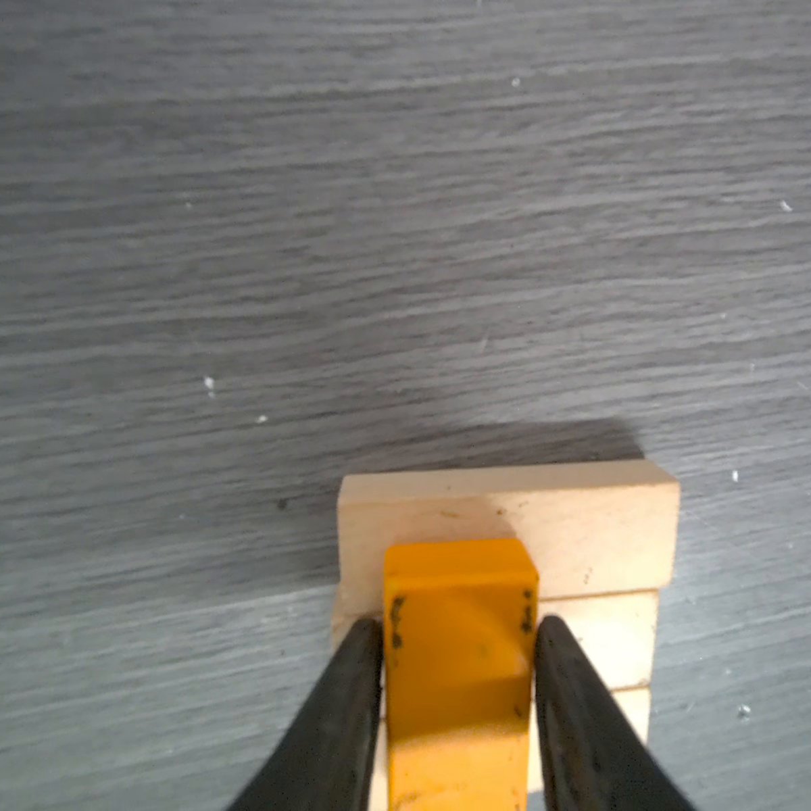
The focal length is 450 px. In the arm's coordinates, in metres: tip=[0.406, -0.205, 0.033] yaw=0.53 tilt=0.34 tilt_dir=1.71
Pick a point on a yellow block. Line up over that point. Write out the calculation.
Yellow block: pixel (462, 586)
Where the gripper would land: (447, 652)
Error right in the image ≈ 0.001 m
Error up in the image ≈ 0.021 m
Image right, in the arm's axes = (cos(yaw), sin(yaw)) = (cos(0.53), sin(0.53)) = (0.863, 0.506)
Image up, in the arm's axes = (-sin(yaw), cos(yaw)) = (-0.506, 0.863)
Move = error right * image right + error up * image up = 0.001 * (0.863, 0.506) + 0.021 * (-0.506, 0.863) = (-0.010, 0.019) m
Target = tip + move = (0.406, -0.205) + (-0.010, 0.019) = (0.396, -0.186) m
Length of the move = sqrt((-0.010)^2 + 0.019^2) = 0.021 m
Lined up before the move (within 0.02 m)? 0.021 >= 0.02, so no
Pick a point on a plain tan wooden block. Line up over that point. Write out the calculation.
Plain tan wooden block: pixel (593, 513)
Where the gripper would land: (447, 652)
Error right in the image ≈ 0.031 m
Error up in the image ≈ 0.026 m
Image right, in the arm's axes = (cos(yaw), sin(yaw)) = (cos(0.53), sin(0.53)) = (0.863, 0.506)
Image up, in the arm's axes = (-sin(yaw), cos(yaw)) = (-0.506, 0.863)
Move = error right * image right + error up * image up = 0.031 * (0.863, 0.506) + 0.026 * (-0.506, 0.863) = (0.014, 0.038) m
Target = tip + move = (0.406, -0.205) + (0.014, 0.038) = (0.420, -0.167) m
Length of the move = sqrt(0.014^2 + 0.038^2) = 0.040 m
Lined up before the move (within 0.02 m)? 0.040 >= 0.02, so no
